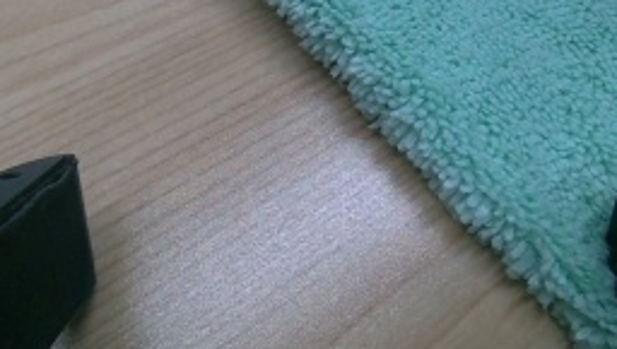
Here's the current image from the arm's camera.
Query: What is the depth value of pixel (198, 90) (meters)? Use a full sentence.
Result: In camera coordinates, pixel (198, 90) has a depth of 0.111 m.
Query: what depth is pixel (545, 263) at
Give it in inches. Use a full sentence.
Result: Along the camera's viewing axis, pixel (545, 263) is 3.3 in out.
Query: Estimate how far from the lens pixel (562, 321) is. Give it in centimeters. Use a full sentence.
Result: Pixel (562, 321) lies at roughly 8.5 cm from the camera.
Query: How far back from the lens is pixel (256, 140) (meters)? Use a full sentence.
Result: Measured from the camera, pixel (256, 140) is 0.107 m away.
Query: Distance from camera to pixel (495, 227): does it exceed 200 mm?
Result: no
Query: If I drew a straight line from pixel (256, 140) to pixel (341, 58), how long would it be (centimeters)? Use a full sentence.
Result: The actual distance between pixel (256, 140) and pixel (341, 58) is close to 2.3 cm.
